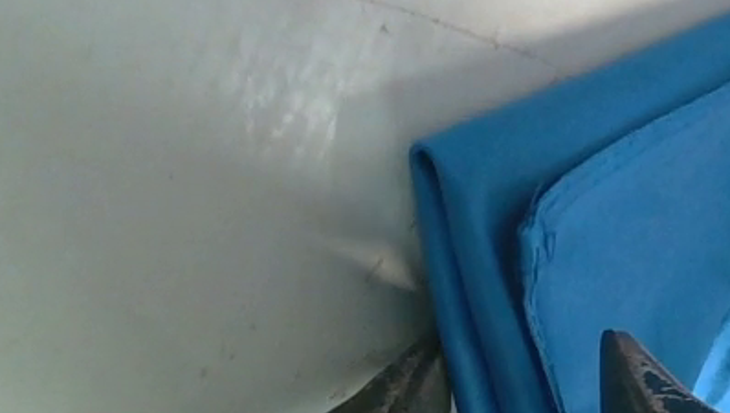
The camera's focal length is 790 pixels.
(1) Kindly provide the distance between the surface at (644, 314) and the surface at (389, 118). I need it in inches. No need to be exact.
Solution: 4 inches
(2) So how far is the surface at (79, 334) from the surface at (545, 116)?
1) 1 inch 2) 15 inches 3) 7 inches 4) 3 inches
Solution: 4
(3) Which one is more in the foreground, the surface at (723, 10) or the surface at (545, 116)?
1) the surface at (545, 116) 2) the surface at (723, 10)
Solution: 1
